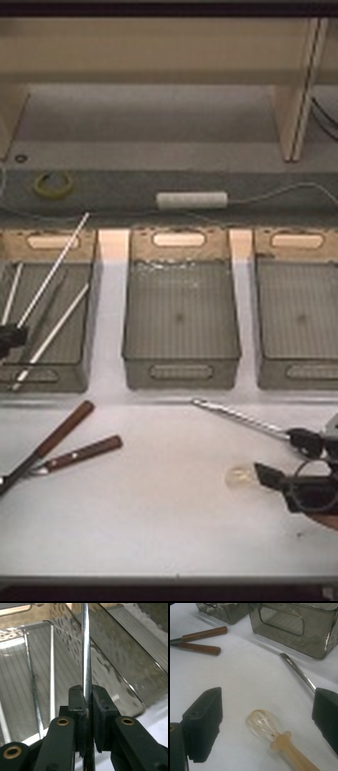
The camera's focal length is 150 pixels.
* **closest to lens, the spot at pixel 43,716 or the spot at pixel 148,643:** the spot at pixel 43,716
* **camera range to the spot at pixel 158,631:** 33.8 cm
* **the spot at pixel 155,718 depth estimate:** 24.1 cm
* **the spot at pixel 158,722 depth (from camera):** 23.8 cm
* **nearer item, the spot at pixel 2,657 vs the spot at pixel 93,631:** the spot at pixel 2,657
